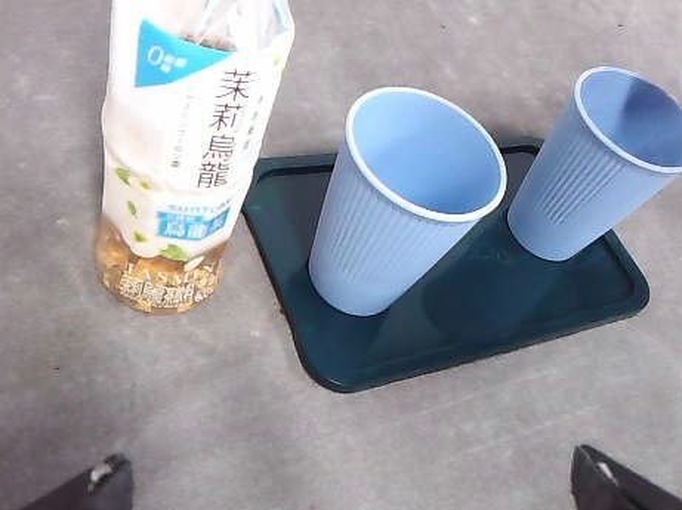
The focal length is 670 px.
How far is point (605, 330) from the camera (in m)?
0.45
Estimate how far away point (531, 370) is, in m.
0.41
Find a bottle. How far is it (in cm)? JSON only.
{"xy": [200, 22], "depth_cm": 23.0}
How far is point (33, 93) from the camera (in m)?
0.40
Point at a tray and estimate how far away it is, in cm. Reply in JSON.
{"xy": [493, 299], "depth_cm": 42.6}
